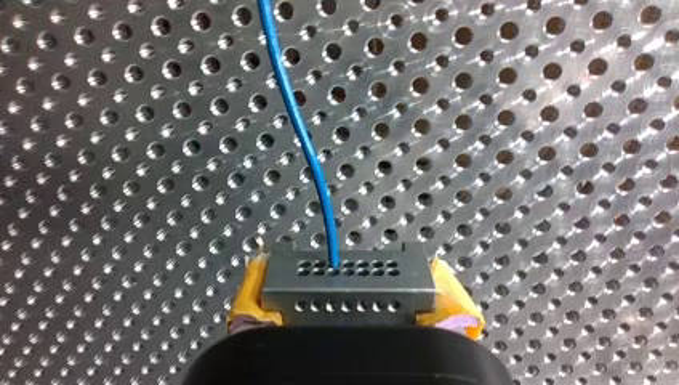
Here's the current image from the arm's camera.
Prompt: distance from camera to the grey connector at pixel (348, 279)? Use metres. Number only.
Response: 0.115

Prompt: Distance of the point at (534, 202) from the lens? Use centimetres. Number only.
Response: 25.2

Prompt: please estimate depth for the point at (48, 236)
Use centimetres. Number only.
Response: 28.7

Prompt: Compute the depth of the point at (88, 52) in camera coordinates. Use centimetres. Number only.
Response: 23.9

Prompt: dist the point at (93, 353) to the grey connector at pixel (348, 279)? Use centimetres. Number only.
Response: 28.0

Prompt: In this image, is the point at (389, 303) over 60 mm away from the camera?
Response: yes

